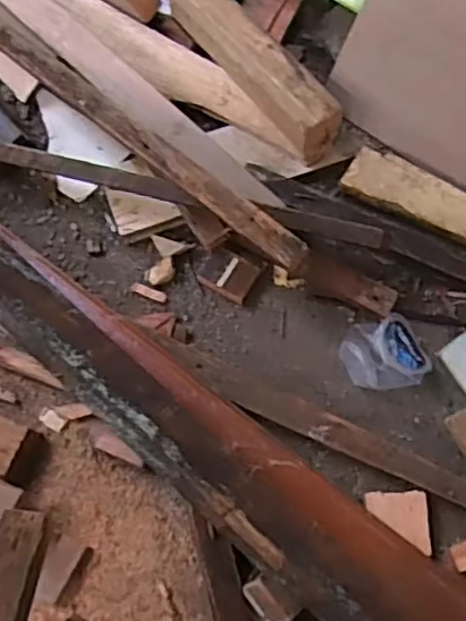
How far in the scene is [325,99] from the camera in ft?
2.510

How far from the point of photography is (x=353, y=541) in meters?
0.649

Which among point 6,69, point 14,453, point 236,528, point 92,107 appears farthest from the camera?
point 6,69

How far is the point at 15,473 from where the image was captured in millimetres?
706

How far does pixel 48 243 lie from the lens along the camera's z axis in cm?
82.7

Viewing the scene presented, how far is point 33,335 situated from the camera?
2.249 feet

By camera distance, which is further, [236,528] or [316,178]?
[316,178]

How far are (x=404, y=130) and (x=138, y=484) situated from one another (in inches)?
19.35

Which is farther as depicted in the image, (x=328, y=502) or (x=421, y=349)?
(x=421, y=349)

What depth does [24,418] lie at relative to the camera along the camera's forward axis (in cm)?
75.0

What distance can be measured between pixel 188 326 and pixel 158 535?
0.222 metres

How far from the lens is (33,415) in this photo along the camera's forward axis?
75.1 cm

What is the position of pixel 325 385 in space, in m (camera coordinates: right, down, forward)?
(0.101, 0.081, 0.741)

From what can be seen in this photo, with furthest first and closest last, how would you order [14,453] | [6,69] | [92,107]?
[6,69], [92,107], [14,453]

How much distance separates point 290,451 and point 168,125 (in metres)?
0.389

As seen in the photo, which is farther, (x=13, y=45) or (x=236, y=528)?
(x=13, y=45)

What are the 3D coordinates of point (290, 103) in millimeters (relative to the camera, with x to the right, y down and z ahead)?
(65, -234, 766)

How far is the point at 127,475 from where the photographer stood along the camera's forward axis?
2.377 feet

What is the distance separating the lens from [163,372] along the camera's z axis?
0.720 meters

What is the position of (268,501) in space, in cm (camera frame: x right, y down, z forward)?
(3.3, 17.7, 64.1)

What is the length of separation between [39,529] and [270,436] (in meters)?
0.273

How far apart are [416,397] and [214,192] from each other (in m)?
0.305

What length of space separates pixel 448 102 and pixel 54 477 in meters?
0.579
